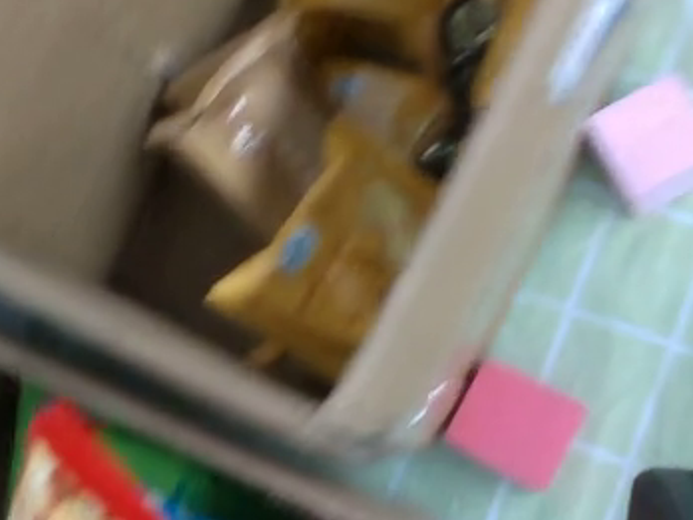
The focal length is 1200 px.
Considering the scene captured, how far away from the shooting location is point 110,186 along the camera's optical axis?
54.8 cm

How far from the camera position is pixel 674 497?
0.345ft

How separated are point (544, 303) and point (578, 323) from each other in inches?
0.67

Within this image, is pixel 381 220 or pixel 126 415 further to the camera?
pixel 381 220

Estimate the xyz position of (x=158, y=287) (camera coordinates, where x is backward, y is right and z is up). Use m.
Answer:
(-0.602, -0.095, -0.014)

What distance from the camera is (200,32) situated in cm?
56.9

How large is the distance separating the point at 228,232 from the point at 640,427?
0.215 metres

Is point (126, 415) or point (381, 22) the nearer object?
point (126, 415)

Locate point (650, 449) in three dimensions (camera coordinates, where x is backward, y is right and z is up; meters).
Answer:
(-0.518, 0.126, -0.079)

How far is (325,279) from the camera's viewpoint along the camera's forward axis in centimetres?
48.8

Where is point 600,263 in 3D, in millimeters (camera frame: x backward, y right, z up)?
(-543, 111, -2)

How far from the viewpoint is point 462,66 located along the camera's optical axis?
1.697 feet

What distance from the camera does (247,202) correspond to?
532mm

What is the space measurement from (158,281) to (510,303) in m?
0.177

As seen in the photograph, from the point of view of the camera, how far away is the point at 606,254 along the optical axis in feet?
1.784

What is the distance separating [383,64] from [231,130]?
0.080m

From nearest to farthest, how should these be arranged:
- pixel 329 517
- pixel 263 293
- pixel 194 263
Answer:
pixel 329 517
pixel 263 293
pixel 194 263

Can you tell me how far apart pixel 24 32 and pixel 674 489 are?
383 mm

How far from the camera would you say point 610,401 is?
52.7 cm

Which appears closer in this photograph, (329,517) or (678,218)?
(329,517)

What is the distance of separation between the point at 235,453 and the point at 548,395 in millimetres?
152

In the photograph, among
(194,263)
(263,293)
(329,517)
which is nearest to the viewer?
(329,517)

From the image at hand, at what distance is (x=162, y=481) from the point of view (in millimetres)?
426
